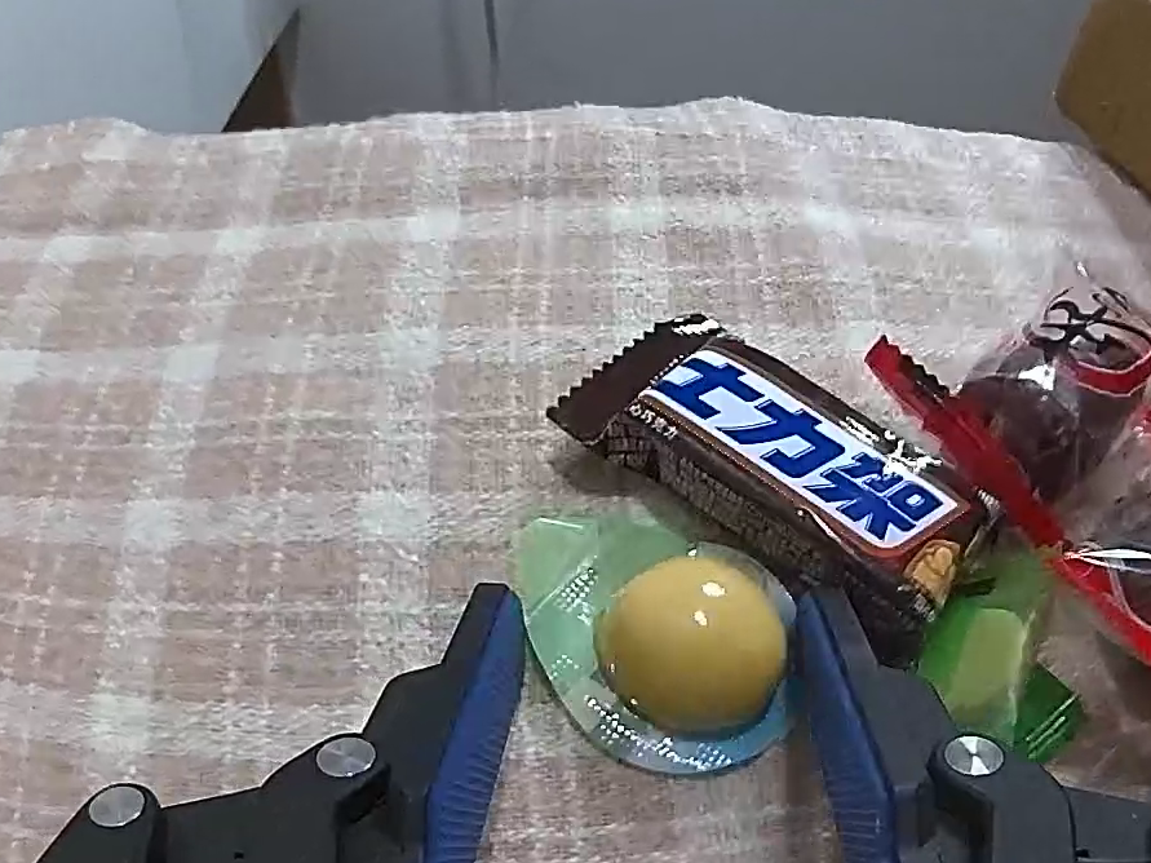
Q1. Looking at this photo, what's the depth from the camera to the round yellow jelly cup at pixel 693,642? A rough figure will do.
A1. 10 cm.

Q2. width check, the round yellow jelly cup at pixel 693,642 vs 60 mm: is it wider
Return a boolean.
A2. false

